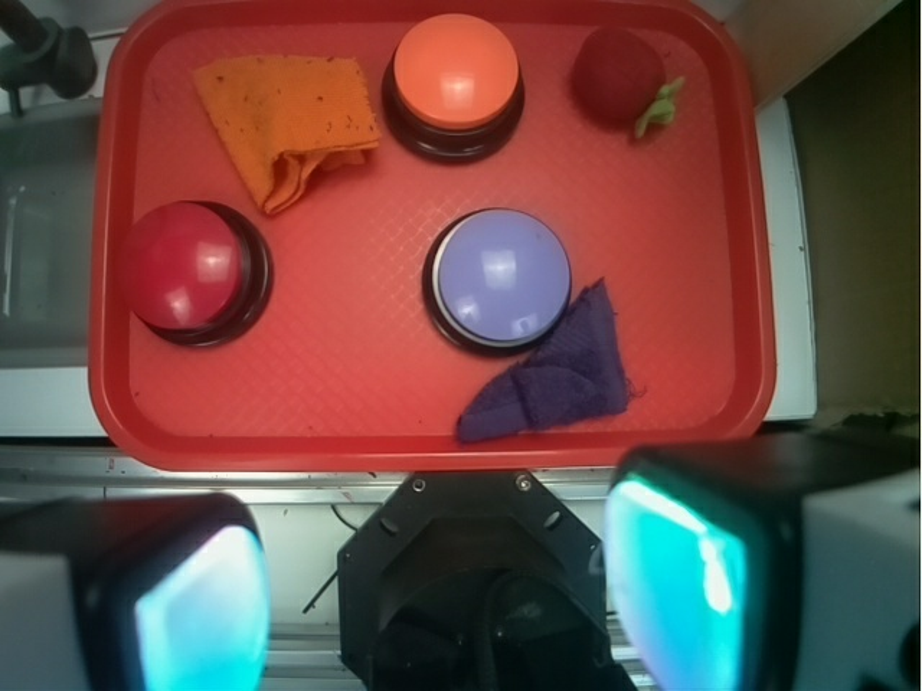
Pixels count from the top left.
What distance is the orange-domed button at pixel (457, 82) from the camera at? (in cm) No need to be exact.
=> about 28 centimeters
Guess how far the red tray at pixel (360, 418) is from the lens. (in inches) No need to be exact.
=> about 12 inches
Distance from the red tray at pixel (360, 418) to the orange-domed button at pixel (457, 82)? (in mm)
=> about 210 millimeters
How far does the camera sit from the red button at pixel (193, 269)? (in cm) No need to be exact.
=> about 26 centimeters
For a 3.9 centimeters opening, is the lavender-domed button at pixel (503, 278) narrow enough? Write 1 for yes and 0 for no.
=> 0
